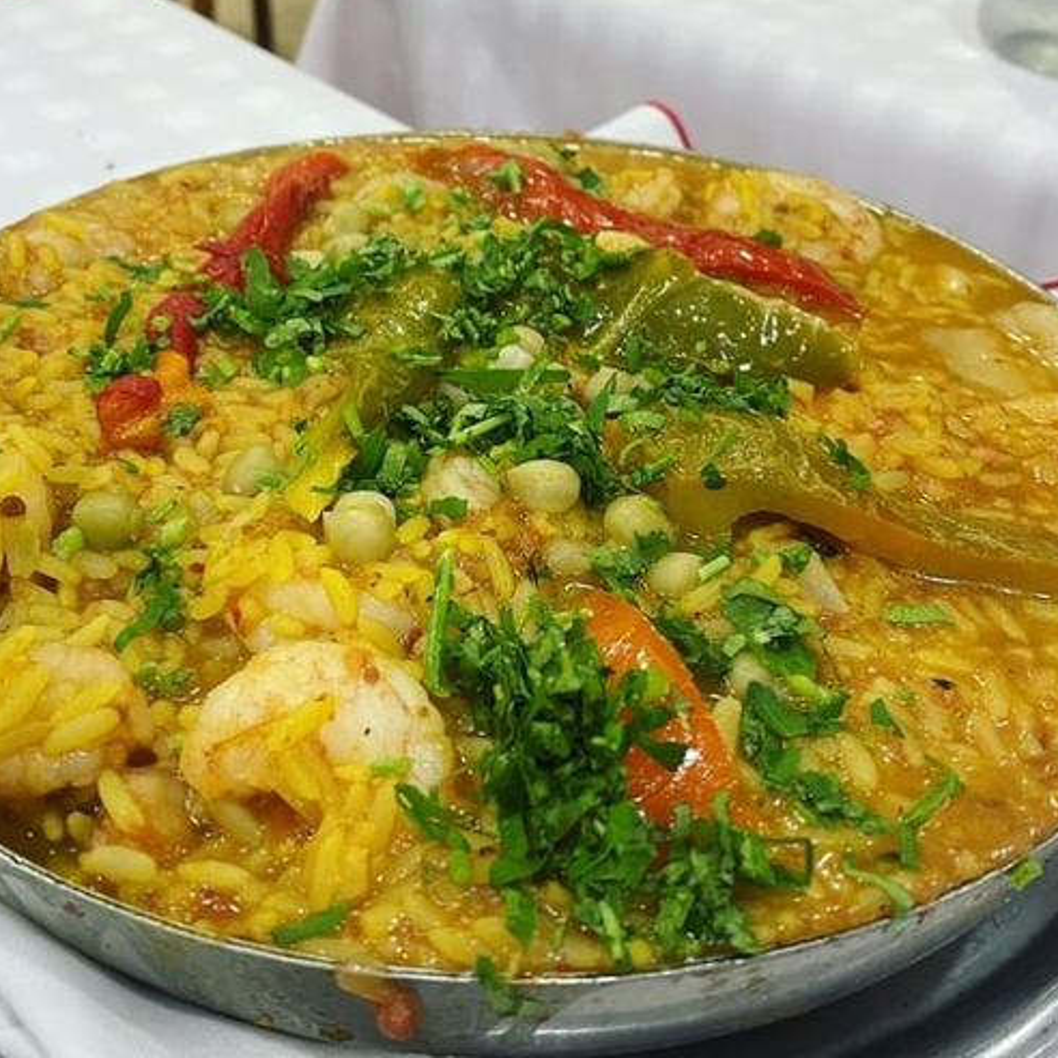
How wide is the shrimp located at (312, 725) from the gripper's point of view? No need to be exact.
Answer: 3 centimeters
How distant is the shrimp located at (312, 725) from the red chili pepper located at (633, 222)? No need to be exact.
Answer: 19 centimeters
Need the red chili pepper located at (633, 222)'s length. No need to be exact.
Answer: 10 centimeters
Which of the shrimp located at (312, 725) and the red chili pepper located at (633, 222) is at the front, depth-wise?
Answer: the shrimp
